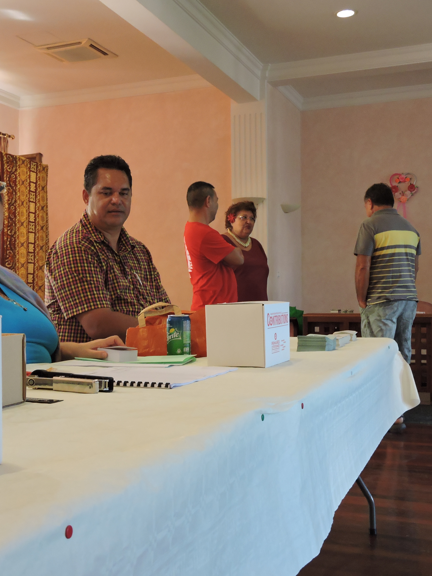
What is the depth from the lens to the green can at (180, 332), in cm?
202.1
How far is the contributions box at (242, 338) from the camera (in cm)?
181.3
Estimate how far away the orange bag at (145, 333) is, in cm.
210.0
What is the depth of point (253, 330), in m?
1.74
